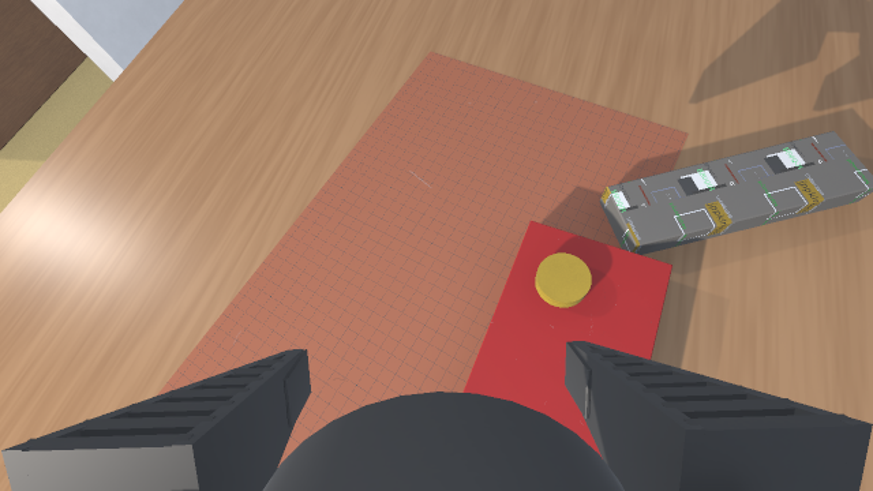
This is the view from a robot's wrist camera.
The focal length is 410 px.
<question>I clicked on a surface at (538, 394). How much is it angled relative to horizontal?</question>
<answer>0 degrees.</answer>
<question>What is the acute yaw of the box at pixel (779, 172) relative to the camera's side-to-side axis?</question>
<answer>12 degrees.</answer>
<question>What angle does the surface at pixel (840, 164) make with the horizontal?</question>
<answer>0 degrees.</answer>
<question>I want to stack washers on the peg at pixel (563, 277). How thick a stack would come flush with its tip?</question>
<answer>1 cm.</answer>
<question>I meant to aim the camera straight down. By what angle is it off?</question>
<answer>27 degrees.</answer>
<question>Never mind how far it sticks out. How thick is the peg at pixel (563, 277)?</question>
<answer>3 cm.</answer>
